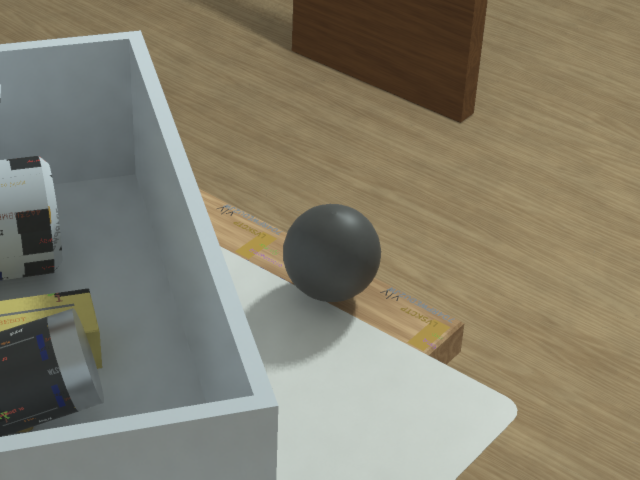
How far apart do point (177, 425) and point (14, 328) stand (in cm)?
16.1

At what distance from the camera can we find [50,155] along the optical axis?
3.400 ft

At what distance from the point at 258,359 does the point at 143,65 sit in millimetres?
314

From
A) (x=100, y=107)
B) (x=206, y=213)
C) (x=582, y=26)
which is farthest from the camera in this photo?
(x=582, y=26)

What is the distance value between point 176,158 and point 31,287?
156 mm

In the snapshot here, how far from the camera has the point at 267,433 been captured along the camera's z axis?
2.333 ft

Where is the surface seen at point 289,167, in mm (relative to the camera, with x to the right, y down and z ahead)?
(-53, -126, 2418)

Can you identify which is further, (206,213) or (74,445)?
(206,213)

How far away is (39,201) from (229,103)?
168.2 cm

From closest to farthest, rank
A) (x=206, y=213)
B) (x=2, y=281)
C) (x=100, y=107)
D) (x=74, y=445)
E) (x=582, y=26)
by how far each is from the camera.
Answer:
(x=74, y=445) → (x=206, y=213) → (x=2, y=281) → (x=100, y=107) → (x=582, y=26)

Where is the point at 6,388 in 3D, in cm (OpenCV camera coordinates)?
(-17.6, 8.3, 78.2)

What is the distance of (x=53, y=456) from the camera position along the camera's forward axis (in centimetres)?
68.0

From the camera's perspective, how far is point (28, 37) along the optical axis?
108.22 inches

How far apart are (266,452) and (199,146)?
5.814ft

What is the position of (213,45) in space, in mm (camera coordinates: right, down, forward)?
(-210, -383, 2752)

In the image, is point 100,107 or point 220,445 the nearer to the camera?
point 220,445

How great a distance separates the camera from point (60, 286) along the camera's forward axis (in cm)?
95.5

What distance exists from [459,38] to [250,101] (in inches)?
16.04

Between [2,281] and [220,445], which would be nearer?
[220,445]

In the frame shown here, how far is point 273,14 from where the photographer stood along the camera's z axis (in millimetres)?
2865

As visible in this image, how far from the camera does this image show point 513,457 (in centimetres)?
188.0

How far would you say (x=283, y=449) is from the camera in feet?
2.77

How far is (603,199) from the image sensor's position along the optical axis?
93.57 inches
